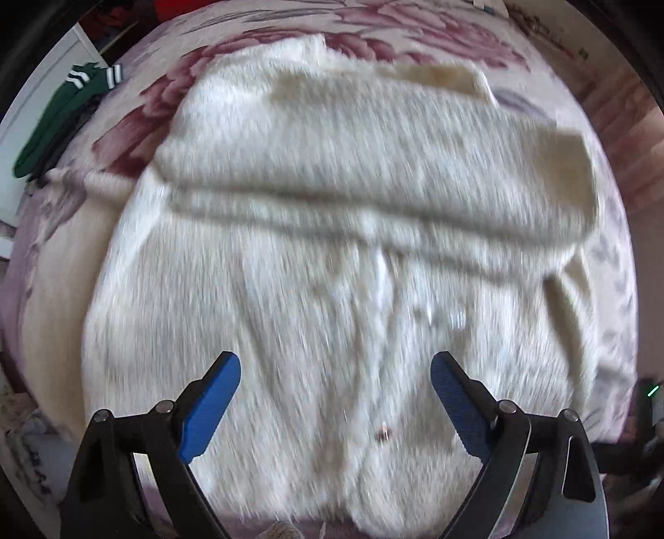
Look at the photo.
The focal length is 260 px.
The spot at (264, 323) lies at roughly 15cm from the camera.
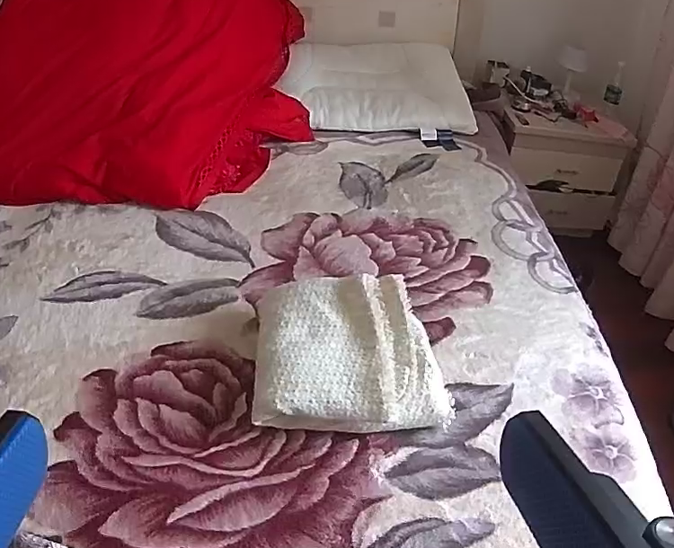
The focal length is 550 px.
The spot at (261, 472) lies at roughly 67cm from the camera.
